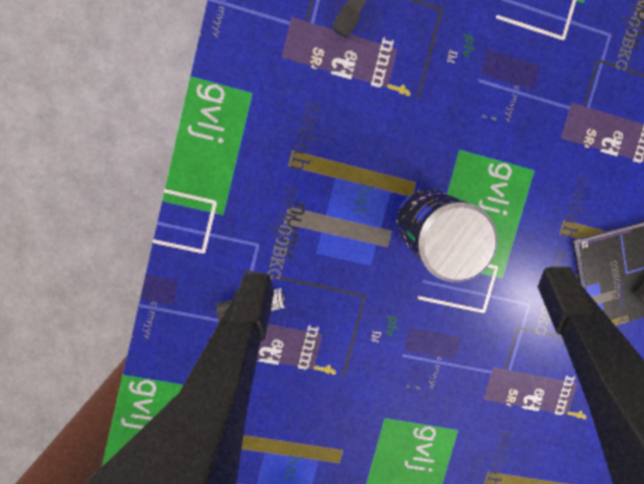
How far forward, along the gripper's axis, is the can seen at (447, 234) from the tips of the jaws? about 17.8 cm
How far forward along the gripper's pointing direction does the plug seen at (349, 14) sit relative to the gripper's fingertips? about 36.0 cm
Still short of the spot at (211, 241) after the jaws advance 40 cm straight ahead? nope
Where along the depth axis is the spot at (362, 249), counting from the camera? about 46.8 cm
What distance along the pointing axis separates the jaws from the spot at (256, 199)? about 26.3 cm
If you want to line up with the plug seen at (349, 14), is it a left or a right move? left
